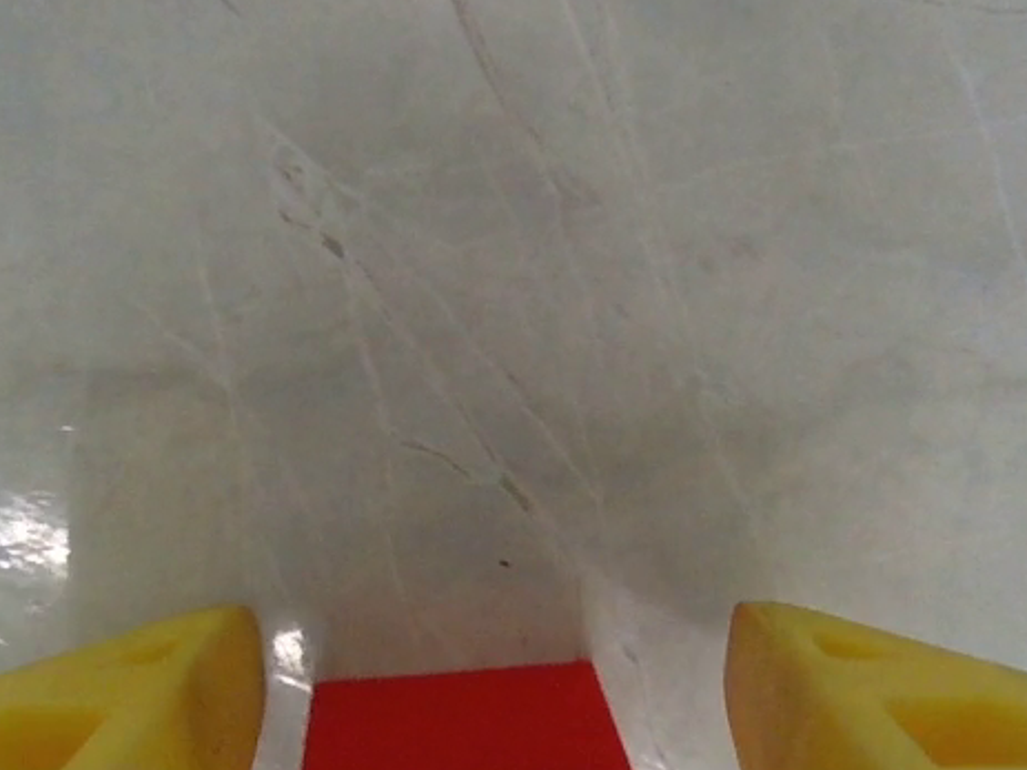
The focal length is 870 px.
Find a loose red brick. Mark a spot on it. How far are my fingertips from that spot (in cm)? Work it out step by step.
Where the fingertips would meet: at (491, 652), depth ≈ 9.3 cm
Loose red brick: at (464, 753), depth ≈ 8.4 cm
Ahead = object depth − fingertip depth = 8.4 − 9.3 = -0.9 cm
Right of the fingertips ≈ -0.3 cm
Down from the fingertips ≈ 0.6 cm
Straight-line distance = √(ahead² + right² + down²) = √((-0.9)² + (-0.3)² + 0.6²) = 1.1 cm
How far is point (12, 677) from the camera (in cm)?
7.3
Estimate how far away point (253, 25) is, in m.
0.080
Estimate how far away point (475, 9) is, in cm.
8.2
